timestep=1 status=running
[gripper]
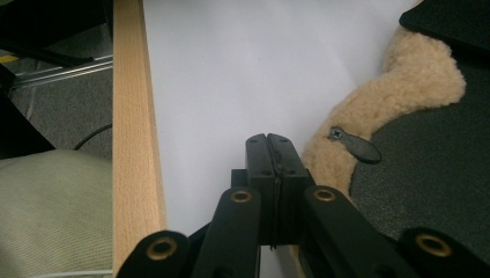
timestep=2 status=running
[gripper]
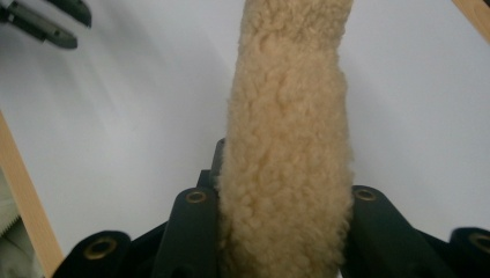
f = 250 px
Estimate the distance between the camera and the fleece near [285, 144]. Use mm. 68 millimeters.
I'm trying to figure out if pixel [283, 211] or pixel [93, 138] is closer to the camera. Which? Pixel [283, 211].
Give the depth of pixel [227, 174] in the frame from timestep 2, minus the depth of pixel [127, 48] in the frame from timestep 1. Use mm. -94 millimeters.
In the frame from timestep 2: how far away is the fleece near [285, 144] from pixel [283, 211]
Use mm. 18 millimeters.
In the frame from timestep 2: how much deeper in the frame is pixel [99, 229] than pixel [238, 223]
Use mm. 174 millimeters.
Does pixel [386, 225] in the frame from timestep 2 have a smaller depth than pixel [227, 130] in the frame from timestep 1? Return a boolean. True
